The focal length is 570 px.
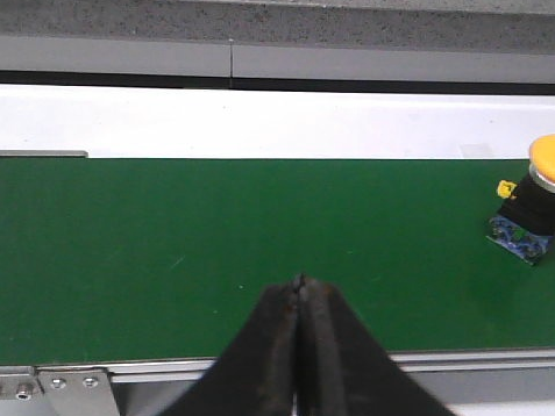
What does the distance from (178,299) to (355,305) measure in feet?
0.324

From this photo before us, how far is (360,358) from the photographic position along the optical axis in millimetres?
85

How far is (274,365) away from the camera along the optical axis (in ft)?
0.273

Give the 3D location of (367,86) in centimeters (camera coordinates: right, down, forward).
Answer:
(9.0, -12.2, 56.6)

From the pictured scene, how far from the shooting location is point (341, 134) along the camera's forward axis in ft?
1.703

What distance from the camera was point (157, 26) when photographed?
19.46 inches

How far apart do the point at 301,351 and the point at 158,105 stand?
18.10 inches

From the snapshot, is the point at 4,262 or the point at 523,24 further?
the point at 523,24

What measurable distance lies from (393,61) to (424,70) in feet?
0.114

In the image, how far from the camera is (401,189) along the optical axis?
38.5 cm

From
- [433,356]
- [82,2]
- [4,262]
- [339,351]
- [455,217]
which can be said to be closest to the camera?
[339,351]

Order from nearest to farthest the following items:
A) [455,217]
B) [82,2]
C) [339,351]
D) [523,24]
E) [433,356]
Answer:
[339,351], [433,356], [455,217], [82,2], [523,24]

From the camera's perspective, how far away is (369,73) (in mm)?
555

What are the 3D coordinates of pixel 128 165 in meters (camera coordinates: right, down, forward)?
(-0.099, -0.029, 0.386)

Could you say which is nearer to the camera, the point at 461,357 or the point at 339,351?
the point at 339,351

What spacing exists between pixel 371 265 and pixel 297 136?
0.663ft

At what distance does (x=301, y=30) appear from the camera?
503mm

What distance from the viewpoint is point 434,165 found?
0.402 m

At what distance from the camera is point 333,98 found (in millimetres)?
553

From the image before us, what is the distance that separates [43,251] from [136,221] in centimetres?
5.4

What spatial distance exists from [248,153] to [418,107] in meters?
0.179

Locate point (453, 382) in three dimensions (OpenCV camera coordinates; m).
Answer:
(0.113, 0.112, 0.368)
